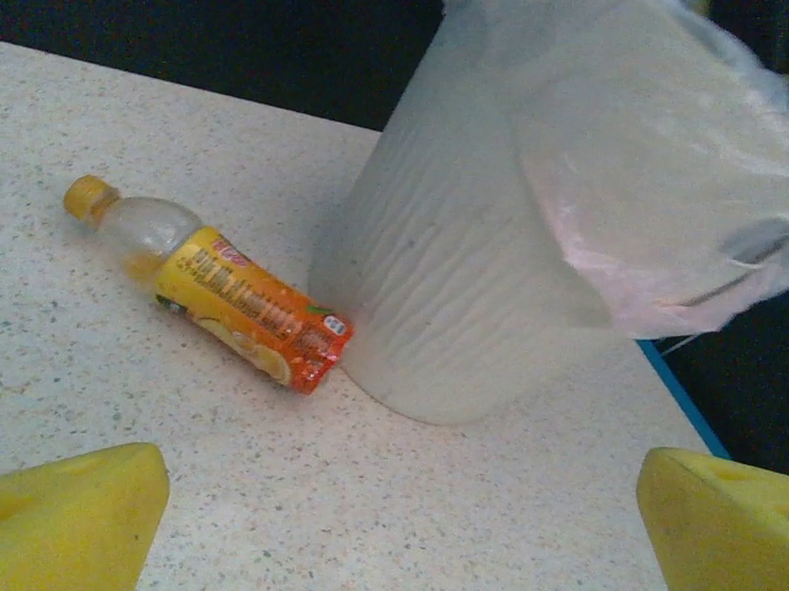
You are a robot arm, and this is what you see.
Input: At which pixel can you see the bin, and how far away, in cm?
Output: column 456, row 283, 28.4 cm
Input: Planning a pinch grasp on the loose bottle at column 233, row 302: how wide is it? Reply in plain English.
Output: Best guess: 5.4 cm.
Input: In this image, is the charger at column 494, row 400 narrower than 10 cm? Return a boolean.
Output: I can't answer that: there isn't a charger in the photo.
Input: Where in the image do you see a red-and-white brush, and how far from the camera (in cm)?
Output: No red-and-white brush in view, so I can't say.
